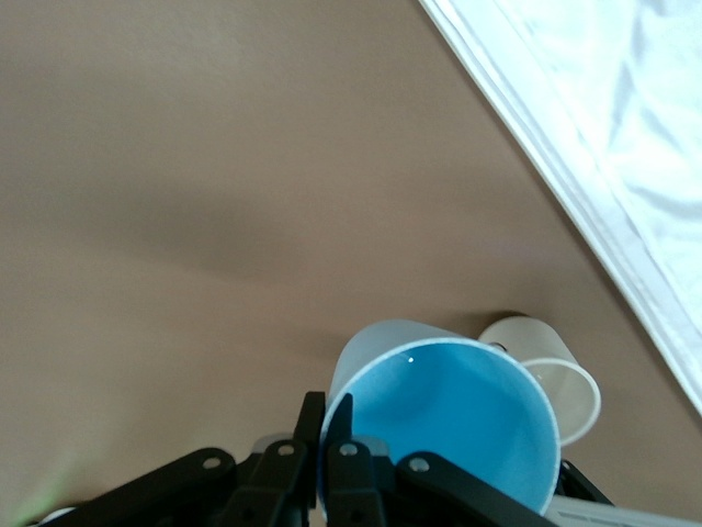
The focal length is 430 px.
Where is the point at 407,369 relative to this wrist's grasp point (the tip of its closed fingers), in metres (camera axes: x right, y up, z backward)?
(0.039, 0.007, -0.067)

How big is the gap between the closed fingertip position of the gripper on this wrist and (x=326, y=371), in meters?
0.276

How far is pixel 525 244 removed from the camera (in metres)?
0.384

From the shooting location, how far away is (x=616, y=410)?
17.57 inches

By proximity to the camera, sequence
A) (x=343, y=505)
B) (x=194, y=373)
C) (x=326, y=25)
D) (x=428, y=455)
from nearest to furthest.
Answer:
(x=343, y=505), (x=428, y=455), (x=326, y=25), (x=194, y=373)

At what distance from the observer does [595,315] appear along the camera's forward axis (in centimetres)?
40.8

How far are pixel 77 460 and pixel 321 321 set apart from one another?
0.338 m

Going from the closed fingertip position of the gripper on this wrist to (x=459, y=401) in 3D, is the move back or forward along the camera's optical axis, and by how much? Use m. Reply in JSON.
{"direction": "forward", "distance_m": 0.040}

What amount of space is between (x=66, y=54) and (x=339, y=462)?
39.0cm

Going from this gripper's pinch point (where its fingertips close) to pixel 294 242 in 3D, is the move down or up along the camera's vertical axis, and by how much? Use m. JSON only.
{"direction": "up", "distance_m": 0.086}

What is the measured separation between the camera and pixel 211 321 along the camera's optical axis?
1.361 feet

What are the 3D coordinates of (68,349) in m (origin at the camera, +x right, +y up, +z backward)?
(-0.290, -0.083, -0.428)

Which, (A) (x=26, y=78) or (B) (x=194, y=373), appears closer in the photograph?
(A) (x=26, y=78)

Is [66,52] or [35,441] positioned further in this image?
[35,441]

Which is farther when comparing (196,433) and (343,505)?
(196,433)

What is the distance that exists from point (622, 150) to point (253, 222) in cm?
32.1

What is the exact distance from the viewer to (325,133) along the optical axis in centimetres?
35.7

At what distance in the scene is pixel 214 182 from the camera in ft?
1.217

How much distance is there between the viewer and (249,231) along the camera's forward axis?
0.386 metres

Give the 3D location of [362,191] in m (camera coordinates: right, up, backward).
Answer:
(0.007, 0.067, -0.374)

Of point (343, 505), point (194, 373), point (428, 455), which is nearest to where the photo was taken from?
point (343, 505)

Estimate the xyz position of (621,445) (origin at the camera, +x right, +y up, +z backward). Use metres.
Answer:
(0.294, -0.194, -0.463)

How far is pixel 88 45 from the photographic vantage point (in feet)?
1.101

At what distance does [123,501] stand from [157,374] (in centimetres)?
38.0

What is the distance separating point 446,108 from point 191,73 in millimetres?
210

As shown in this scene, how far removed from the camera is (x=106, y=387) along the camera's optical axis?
44.3 centimetres

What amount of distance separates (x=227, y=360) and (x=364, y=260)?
0.572 ft
